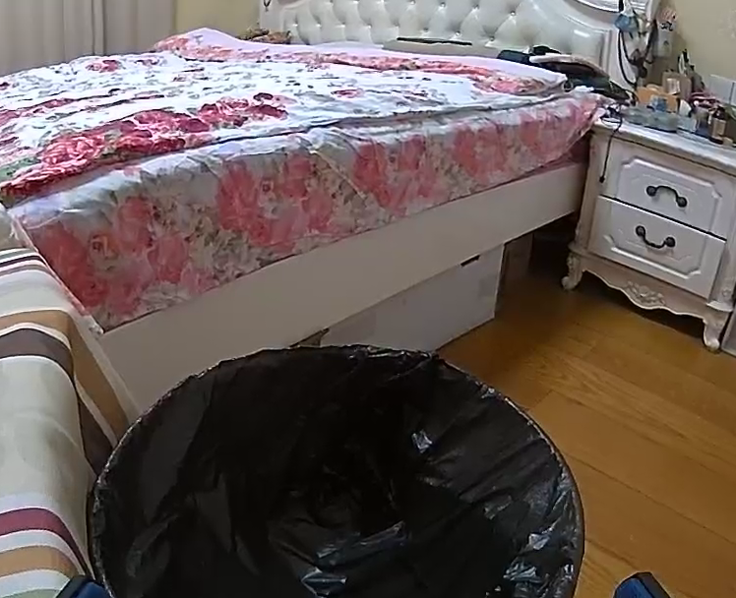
Check which of the point near column 337, row 526 and the spot at column 523, row 23 is farther from the camera.
My answer is the spot at column 523, row 23.
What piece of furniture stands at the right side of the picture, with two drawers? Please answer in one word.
Nightstand
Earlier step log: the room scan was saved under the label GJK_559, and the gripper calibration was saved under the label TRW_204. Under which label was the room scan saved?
The room scan was saved under the label GJK_559.
Could you tell me how far apart the spot at column 249, row 381 and the point near column 337, row 526 really are? Measure in meters.
That's roughly 0.13 meters.
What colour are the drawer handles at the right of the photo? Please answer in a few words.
Black or very dark
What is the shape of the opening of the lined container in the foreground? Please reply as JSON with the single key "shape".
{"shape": "round"}
